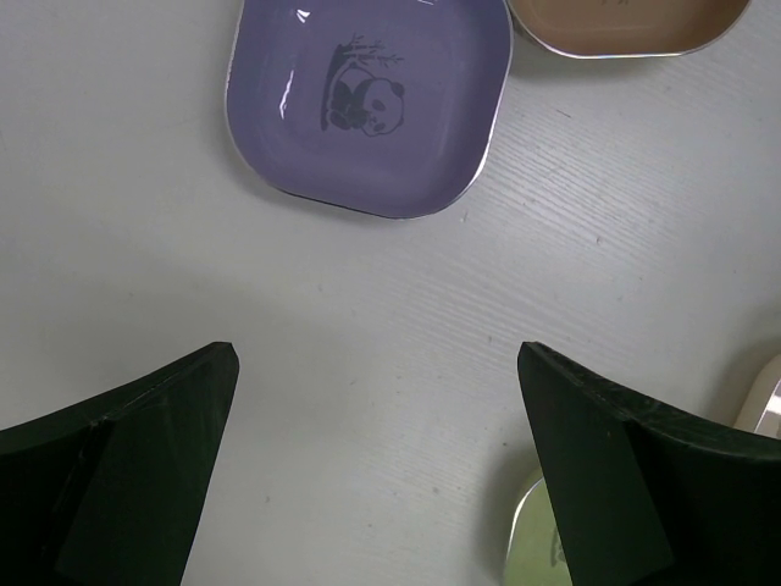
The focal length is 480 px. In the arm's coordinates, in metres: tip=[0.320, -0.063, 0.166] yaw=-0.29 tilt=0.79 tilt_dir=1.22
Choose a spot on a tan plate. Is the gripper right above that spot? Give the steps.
Tan plate: at (587, 29)
Where the gripper would land: (370, 302)
Error right in the picture ≈ 0.131 m
Error up in the picture ≈ 0.162 m
Picture right, in the arm's axes = (cos(yaw), sin(yaw)) = (cos(-0.29), sin(-0.29)) = (0.958, -0.286)
Picture up, in the arm's axes = (-sin(yaw), cos(yaw)) = (0.286, 0.958)
Move = error right · picture right + error up · picture up = 0.131 · (0.958, -0.286) + 0.162 · (0.286, 0.958) = (0.172, 0.118) m
New position = tip + move = (0.320, -0.063) + (0.172, 0.118) = (0.492, 0.055) m
Length of the move = √(0.172² + 0.118²) = 0.209 m
Lined up (within 0.02 m)? 0.209 ≥ 0.02, so no
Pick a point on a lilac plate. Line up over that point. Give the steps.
Lilac plate: at (361, 103)
Where the gripper would land: (370, 302)
Error right in the picture ≈ -0.004 m
Error up in the picture ≈ 0.119 m
Picture right, in the arm's axes = (cos(yaw), sin(yaw)) = (cos(-0.29), sin(-0.29)) = (0.958, -0.286)
Picture up, in the arm's axes = (-sin(yaw), cos(yaw)) = (0.286, 0.958)
Move = error right · picture right + error up · picture up = -0.004 · (0.958, -0.286) + 0.119 · (0.286, 0.958) = (0.030, 0.115) m
New position = tip + move = (0.320, -0.063) + (0.030, 0.115) = (0.350, 0.052) m
Length of the move = √(0.030² + 0.115²) = 0.119 m
Lined up already (within 0.02 m)? 0.119 ≥ 0.02, so no
